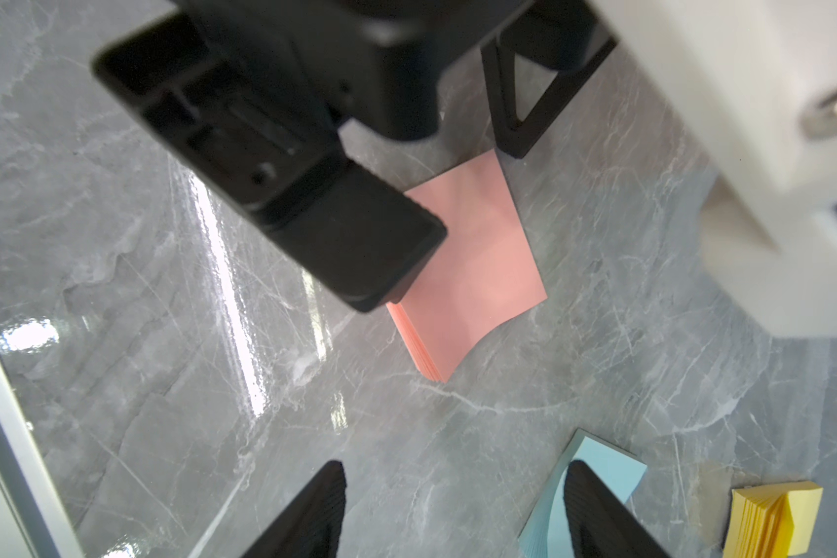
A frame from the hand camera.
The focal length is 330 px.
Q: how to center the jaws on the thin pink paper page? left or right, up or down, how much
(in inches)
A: 0.4 inches to the right and 0.6 inches up
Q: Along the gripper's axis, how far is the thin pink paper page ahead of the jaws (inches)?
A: 3.5 inches
